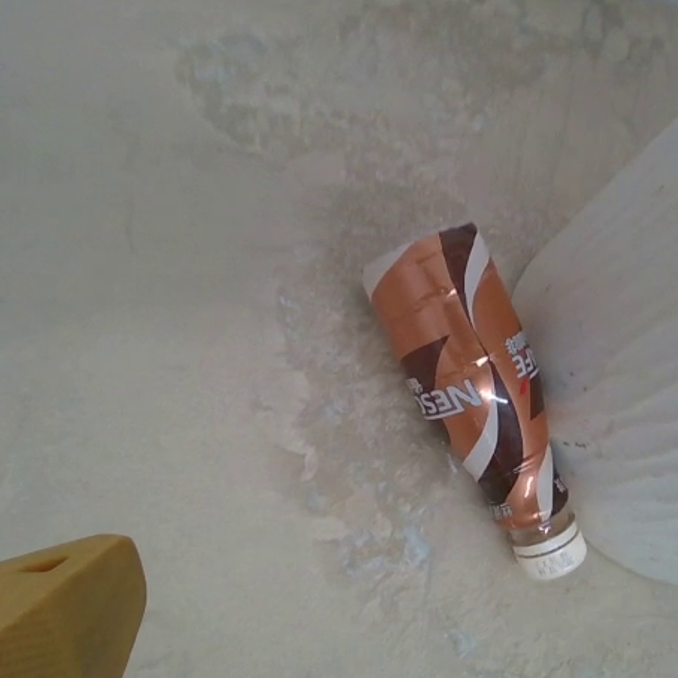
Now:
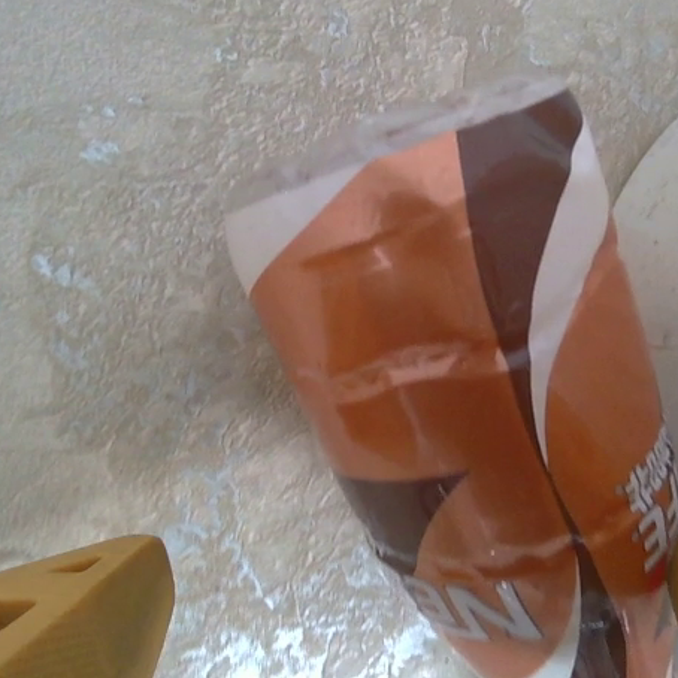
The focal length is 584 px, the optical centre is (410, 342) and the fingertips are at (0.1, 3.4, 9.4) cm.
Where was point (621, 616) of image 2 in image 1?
[512, 397]
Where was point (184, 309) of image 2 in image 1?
[333, 318]
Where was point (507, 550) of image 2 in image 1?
[465, 364]
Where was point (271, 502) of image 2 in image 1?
[369, 401]
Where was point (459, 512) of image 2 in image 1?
[447, 352]
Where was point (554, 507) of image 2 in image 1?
[479, 345]
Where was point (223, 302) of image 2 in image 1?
[348, 317]
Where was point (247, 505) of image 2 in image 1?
[359, 401]
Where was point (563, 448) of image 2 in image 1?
[480, 325]
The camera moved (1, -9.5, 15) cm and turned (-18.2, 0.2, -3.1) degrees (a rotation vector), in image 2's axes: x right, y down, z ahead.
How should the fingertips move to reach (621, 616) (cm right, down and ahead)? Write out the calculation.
In image 1: (512, 397)
Lens distortion: small
With the camera's turn undone = (512, 397) rotated by (18.2, -0.2, 3.1) degrees = (514, 215)
Shift in y = 215 - 616 = -401 px
Pixels from centre = 215 - 342 = -127 px
Depth = (focal length · move down - pixels from centre · move ahead) / shift = (584 · (-9.5) - (-127) · 15) / (-401) = (-5548 - (-1905)) / (-401) = -3643 / (-401) = 9.1 cm
Right of the camera = (x - centre x) · depth / focal length = (621 - 410) · 9.1 / 584 = 3.3 cm
Down from the camera = (y - centre y) · depth / focal length = (616 - 342) · 9.1 / 584 = 4.3 cm
Offset = (right, down, depth) - fingertips = (3.3, 4.3, 9.1) - (0.1, 3.4, 9.4) = (3.2, 0.9, -0.3) cm
Is that point where the fingertips would close? maybe
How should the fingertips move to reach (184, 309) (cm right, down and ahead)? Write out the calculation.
In image 1: (333, 318)
Lens distortion: small
With the camera's turn undone = (333, 318) rotated by (18.2, -0.2, 3.1) degrees = (332, 118)
Shift in y = 118 - 309 = -191 px
Pixels from centre = 118 - 342 = -224 px
Depth = (focal length · move down - pixels from centre · move ahead) / shift = (584 · (-9.5) - (-224) · 15) / (-191) = (-5548 - (-3360)) / (-191) = -2188 / (-191) = 11.5 cm
Right of the camera = (x - centre x) · depth / focal length = (184 - 410) · 11.5 / 584 = -4.5 cm
Down from the camera = (y - centre y) · depth / focal length = (309 - 342) · 11.5 / 584 = -0.6 cm
Offset = (right, down, depth) - fingertips = (-4.5, -0.6, 11.5) - (0.1, 3.4, 9.4) = (-4.6, -4.0, 2.1) cm
Is that point where the fingertips would close? no
